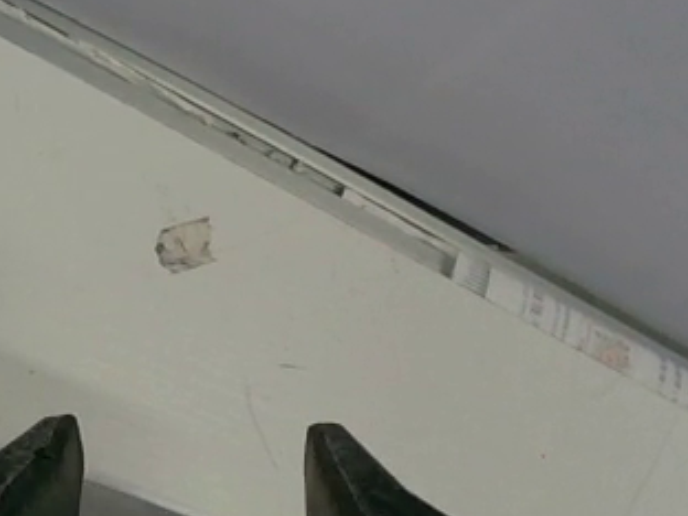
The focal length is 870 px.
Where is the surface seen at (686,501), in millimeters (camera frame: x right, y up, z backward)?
(187, -135, -493)

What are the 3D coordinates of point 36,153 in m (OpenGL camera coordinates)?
(-0.126, 0.043, -0.347)

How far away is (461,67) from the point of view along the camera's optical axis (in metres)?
0.395

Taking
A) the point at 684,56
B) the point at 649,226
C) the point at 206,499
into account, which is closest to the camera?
the point at 206,499

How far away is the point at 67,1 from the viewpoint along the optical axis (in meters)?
0.391

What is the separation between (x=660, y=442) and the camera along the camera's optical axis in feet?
1.632

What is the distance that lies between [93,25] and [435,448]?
0.254 meters

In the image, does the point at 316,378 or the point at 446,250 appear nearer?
the point at 316,378

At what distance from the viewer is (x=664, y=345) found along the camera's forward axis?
56.2 cm

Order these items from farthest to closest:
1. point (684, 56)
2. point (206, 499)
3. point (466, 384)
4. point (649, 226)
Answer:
1. point (649, 226)
2. point (466, 384)
3. point (684, 56)
4. point (206, 499)

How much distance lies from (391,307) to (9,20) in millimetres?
217

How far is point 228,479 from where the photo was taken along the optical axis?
345 millimetres

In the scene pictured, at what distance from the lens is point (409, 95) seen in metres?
0.416

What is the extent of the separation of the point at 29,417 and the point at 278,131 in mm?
205

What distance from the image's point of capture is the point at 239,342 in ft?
1.215

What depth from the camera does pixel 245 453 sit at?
35.4 centimetres

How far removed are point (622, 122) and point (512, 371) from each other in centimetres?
13.1

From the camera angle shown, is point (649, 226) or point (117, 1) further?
point (649, 226)

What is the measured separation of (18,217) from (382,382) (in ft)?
0.589

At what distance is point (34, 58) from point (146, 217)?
82 millimetres

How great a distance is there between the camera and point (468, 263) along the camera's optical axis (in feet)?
1.576

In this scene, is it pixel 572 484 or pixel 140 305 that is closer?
pixel 140 305

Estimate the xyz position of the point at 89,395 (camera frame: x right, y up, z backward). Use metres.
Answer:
(-0.099, -0.053, -0.325)
